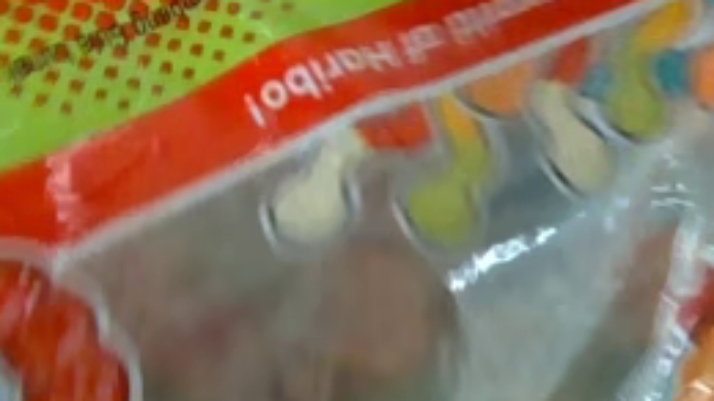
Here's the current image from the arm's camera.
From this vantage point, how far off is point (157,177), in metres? 0.098
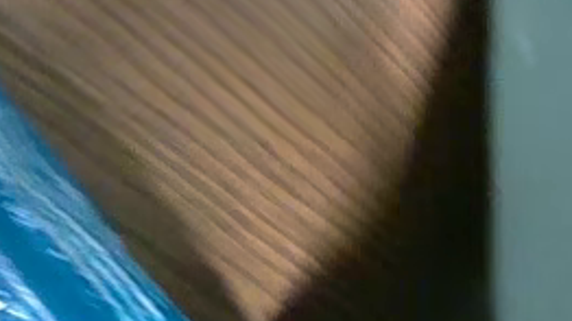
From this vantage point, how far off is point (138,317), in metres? 0.149
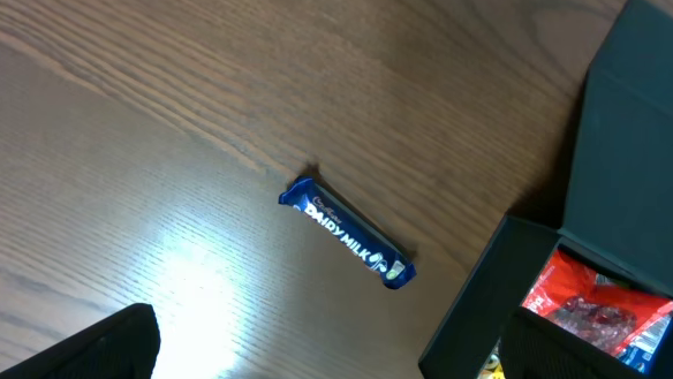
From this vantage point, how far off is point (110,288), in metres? 0.353
